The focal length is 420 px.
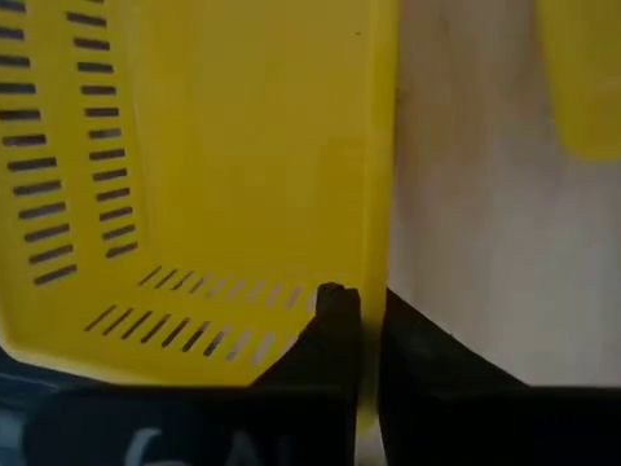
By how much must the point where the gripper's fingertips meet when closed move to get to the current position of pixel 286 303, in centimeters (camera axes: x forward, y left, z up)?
(7.7, 2.6, -1.1)

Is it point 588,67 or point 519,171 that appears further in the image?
point 519,171

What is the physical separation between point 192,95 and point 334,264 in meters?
0.100

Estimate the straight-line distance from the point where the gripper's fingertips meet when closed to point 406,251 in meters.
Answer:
0.108

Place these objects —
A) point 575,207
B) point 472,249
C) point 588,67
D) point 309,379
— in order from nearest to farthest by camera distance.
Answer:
point 309,379
point 588,67
point 575,207
point 472,249

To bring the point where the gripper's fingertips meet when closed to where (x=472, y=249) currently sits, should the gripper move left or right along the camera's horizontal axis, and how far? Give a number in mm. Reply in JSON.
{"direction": "right", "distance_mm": 63}

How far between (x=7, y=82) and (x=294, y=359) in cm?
15.1

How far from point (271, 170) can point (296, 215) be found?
0.077 ft

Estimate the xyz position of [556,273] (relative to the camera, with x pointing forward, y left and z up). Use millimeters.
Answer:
(185, -113, -19)

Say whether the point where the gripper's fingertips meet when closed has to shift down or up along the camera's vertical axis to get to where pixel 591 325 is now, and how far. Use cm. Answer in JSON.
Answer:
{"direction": "down", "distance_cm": 2.3}

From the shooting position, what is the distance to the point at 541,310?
0.632 feet

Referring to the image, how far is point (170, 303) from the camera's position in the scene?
185mm

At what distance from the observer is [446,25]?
173 millimetres

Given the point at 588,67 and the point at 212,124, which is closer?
the point at 588,67

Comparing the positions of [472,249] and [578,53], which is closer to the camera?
[578,53]

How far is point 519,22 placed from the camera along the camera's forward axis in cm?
16.3

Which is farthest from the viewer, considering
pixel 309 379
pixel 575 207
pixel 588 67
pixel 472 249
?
pixel 472 249

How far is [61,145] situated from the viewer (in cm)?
16.9

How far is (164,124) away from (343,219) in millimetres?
94

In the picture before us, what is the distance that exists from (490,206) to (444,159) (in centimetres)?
3.0

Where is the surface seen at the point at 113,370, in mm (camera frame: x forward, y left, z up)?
(149, 69, -48)

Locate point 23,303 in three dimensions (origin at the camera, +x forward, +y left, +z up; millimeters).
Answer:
(159, 106, -26)

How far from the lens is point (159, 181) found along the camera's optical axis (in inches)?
8.12

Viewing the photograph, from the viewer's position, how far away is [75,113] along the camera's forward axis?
0.174m

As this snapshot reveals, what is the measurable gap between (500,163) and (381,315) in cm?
12.6

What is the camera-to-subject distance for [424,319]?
3.32 inches

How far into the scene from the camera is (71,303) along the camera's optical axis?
0.175 meters
